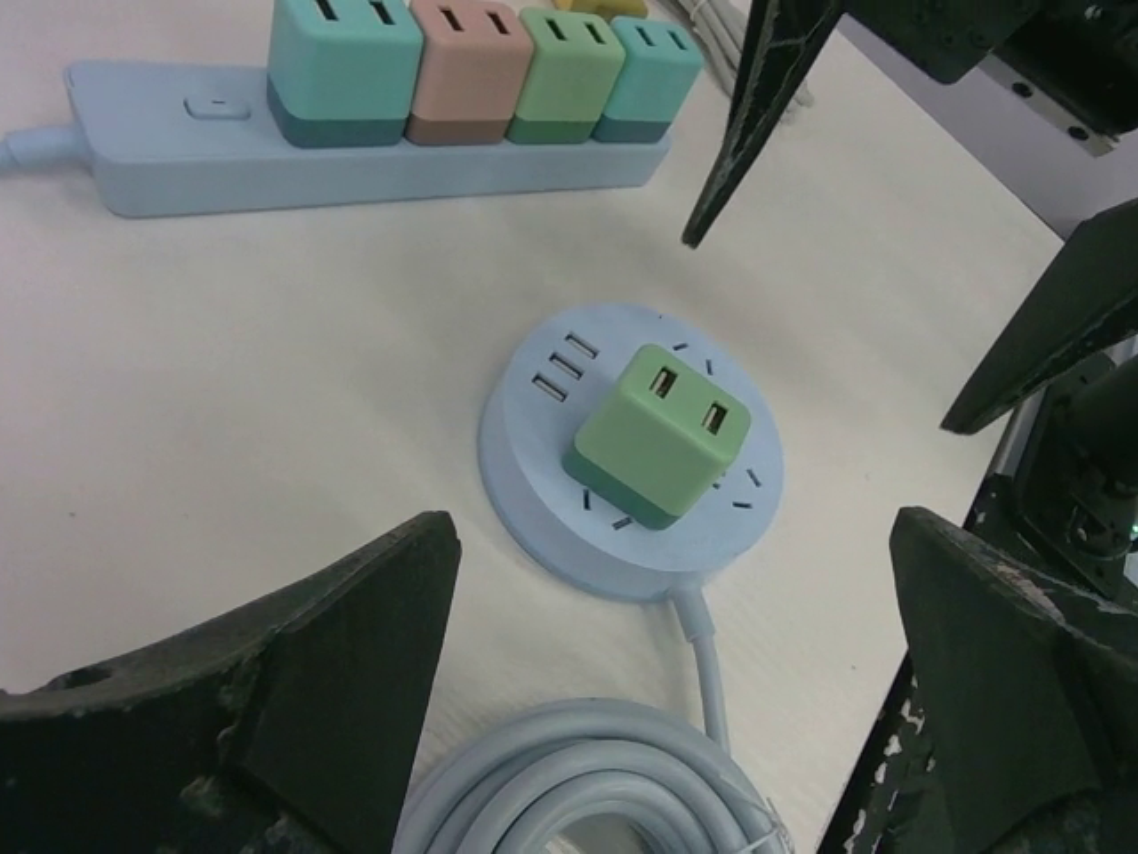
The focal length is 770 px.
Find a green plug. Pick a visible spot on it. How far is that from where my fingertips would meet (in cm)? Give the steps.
Where the fingertips would meet: at (674, 526), depth ~ 14.9 cm
Green plug: at (658, 440), depth ~ 21.7 cm
Forward = object depth - fingertip depth = 21.7 - 14.9 = 6.8 cm
Right of the fingertips ~ -0.5 cm
Down from the fingertips ~ -1.6 cm
Total distance = sqrt(forward**2 + right**2 + down**2) = sqrt(6.8**2 + (-0.5)**2 + (-1.6)**2) = 7.0 cm
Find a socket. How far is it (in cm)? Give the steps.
Location: (617, 559)
Edges: (519, 345), (734, 560)
Size in the image = sqrt((734 - 519)**2 + (560 - 345)**2) = 304 px
Real size ~ 10.2 cm
Distance from the camera = focal length * real size / size in the image = 770 * 10.2 / 304 = 25.8 cm
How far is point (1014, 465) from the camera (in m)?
0.410
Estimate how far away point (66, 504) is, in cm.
19.9
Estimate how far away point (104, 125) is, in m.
0.230
